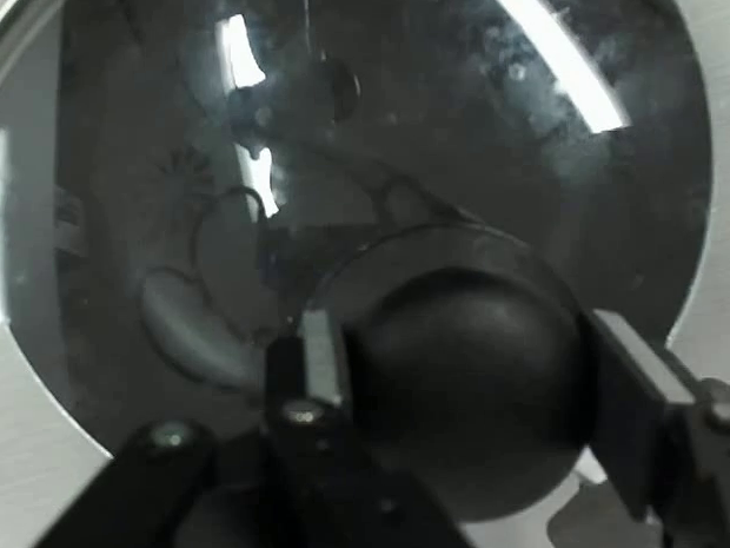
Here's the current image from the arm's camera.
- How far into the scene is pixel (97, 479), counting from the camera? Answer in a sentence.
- The distance between the lens and pixel (97, 479) is 107 millimetres.
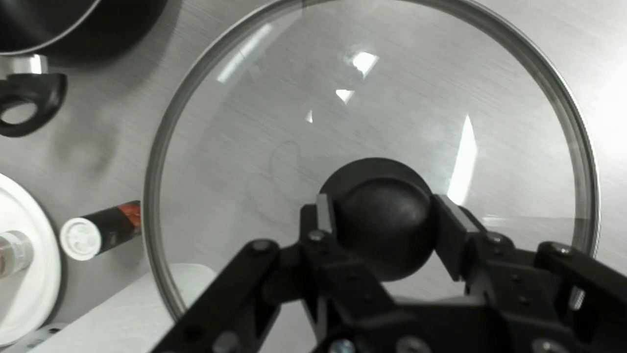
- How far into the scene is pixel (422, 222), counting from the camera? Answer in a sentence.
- The distance between the lens and pixel (422, 222) is 156 millimetres.
